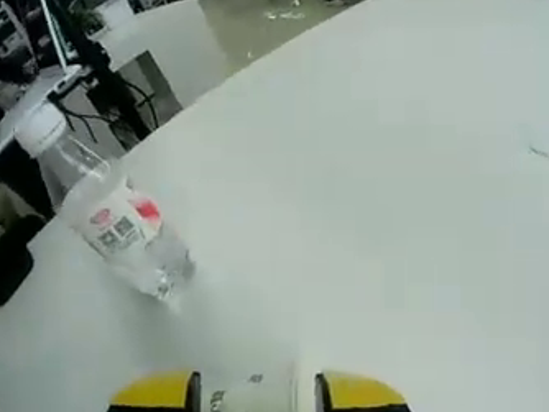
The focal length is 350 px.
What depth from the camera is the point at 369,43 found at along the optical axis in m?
0.477

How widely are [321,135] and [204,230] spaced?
0.153m

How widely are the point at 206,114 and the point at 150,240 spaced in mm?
305

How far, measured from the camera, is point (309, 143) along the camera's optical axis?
35.1 centimetres

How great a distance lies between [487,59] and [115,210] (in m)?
0.451

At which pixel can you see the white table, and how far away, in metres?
(464, 250), 0.215 metres

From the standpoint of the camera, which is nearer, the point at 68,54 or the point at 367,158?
the point at 367,158

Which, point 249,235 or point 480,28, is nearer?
point 249,235

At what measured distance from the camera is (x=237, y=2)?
14.138 ft

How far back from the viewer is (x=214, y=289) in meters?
0.265

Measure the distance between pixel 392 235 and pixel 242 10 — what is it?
4.490 meters

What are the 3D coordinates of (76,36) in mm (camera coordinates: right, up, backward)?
(-373, 334, -531)

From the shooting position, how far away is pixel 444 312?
191 millimetres

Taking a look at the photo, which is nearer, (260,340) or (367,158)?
(260,340)

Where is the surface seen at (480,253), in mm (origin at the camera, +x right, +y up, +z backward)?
(143, -31, -208)

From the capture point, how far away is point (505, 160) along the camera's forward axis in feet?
0.824

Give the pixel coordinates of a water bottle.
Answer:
(110,225)

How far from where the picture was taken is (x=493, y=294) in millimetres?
186

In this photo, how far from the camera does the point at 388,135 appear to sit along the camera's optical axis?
12.60 inches
